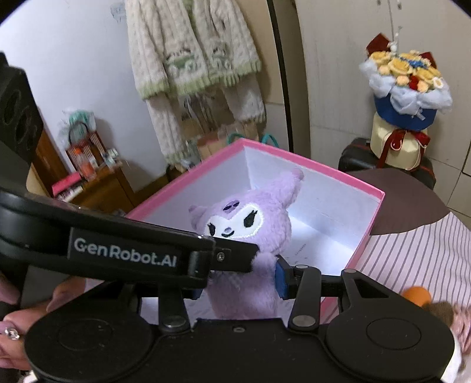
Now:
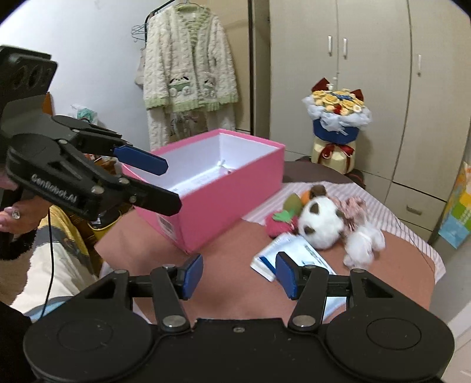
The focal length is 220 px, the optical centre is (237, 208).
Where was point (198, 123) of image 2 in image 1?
[217, 100]
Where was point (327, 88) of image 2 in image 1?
[388, 49]
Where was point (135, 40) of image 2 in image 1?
[118, 20]
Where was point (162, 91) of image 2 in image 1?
[157, 74]
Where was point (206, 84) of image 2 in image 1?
[216, 53]
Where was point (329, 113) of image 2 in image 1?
[403, 88]
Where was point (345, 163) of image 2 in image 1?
[418, 156]
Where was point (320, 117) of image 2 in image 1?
[389, 93]
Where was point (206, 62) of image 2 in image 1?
[211, 26]
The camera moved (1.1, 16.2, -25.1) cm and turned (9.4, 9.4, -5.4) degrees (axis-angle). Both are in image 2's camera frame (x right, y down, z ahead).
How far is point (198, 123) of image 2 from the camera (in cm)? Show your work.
In image 1: (217, 100)
Lens distortion: too large to triangulate
Estimated depth ≈ 151.6 cm
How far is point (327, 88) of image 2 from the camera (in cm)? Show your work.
In image 1: (388, 49)
Lens distortion: too large to triangulate
Estimated depth ≈ 74.6 cm
